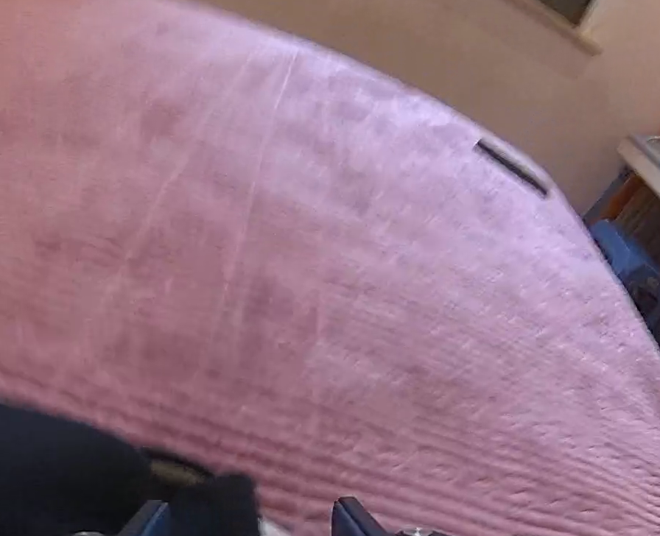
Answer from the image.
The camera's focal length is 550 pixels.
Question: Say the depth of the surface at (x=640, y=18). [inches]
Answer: The camera is 61.8 inches from the surface at (x=640, y=18).

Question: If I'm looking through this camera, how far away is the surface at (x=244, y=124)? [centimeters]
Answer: Approximately 53.6 centimeters.

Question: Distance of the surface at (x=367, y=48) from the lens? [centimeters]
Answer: Around 165.6 centimeters.

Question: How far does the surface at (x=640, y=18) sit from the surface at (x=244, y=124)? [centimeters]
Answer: About 175.9 centimeters, straight-line.

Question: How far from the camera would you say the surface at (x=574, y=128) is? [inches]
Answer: The surface at (x=574, y=128) sits about 69.0 inches away.

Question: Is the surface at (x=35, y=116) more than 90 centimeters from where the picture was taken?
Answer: No.

